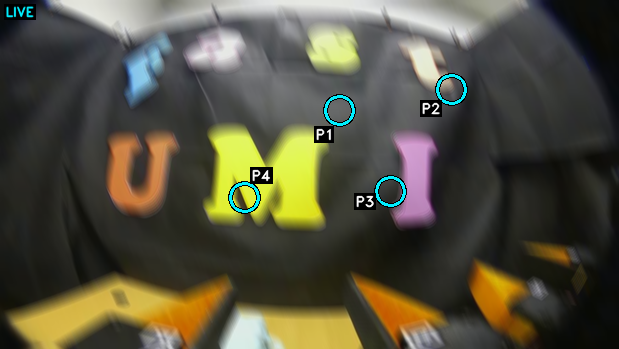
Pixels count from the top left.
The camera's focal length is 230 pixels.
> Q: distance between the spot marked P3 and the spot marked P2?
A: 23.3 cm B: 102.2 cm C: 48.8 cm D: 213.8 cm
C: 48.8 cm
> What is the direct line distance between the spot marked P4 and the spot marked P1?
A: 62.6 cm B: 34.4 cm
B: 34.4 cm
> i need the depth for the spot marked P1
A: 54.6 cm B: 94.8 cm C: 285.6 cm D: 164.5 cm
A: 54.6 cm
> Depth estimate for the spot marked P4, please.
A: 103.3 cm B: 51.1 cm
B: 51.1 cm
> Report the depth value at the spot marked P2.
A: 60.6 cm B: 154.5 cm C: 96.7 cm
A: 60.6 cm
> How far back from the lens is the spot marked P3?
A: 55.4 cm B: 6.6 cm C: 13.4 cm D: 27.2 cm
A: 55.4 cm
